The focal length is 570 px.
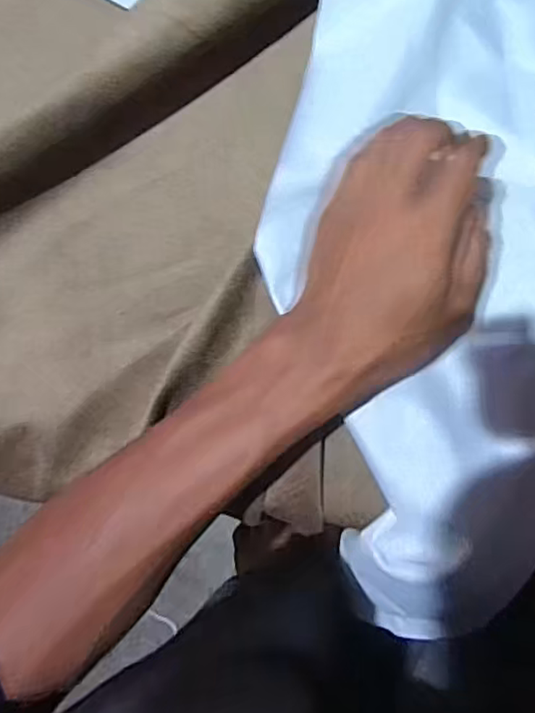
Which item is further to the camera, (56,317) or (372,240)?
(56,317)

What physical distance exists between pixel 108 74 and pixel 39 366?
0.195 metres

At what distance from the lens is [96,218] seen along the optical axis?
414 millimetres

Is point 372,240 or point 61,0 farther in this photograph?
point 61,0

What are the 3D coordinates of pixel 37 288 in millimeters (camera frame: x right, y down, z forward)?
(-153, -53, 409)

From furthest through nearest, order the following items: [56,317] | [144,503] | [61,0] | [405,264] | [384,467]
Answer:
[61,0], [56,317], [384,467], [144,503], [405,264]

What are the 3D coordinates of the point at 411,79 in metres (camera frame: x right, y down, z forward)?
(0.102, -0.197, 0.365)

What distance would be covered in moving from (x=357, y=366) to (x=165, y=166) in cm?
22.5

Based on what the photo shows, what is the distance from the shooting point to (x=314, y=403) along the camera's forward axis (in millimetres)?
293

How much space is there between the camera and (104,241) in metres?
0.411

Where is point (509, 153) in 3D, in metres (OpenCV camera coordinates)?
(0.175, -0.148, 0.376)

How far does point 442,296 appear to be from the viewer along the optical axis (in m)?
0.279

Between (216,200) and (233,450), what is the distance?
19.6 centimetres

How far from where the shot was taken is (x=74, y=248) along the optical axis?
0.413 meters

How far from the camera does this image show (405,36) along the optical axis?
358 mm

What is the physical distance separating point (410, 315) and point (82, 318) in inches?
9.05

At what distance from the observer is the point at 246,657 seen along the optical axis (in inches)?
16.28

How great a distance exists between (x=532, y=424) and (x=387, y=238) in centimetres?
16.5

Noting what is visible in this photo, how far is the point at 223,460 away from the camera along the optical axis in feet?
0.968

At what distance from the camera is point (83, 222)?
0.414m

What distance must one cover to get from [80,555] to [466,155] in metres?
0.264

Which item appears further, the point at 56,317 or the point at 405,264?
the point at 56,317

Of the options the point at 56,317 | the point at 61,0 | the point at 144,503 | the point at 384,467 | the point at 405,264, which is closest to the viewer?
the point at 405,264
